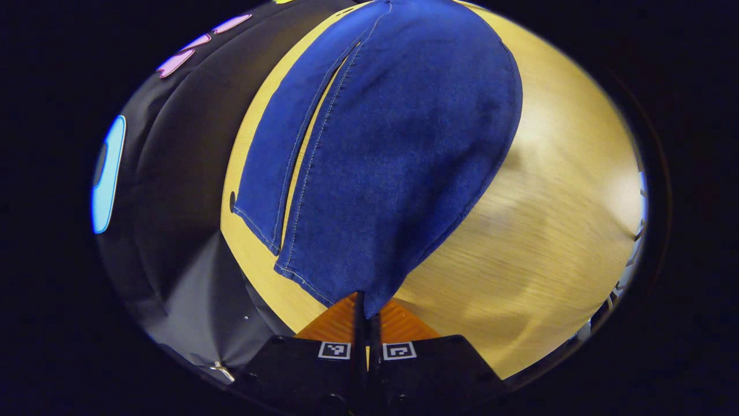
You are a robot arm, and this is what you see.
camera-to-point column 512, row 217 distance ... 82 mm
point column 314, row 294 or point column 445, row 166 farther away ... point column 314, row 294
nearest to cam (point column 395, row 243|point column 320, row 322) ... point column 320, row 322
